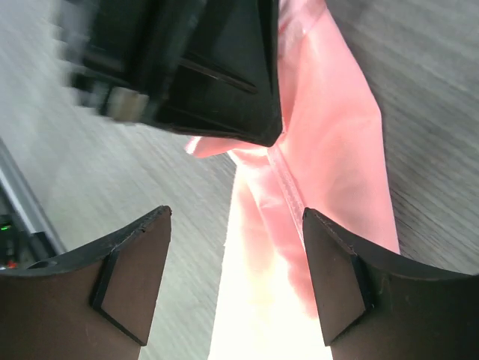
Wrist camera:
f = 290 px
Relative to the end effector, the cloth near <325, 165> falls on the right.
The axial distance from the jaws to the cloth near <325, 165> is 3cm.
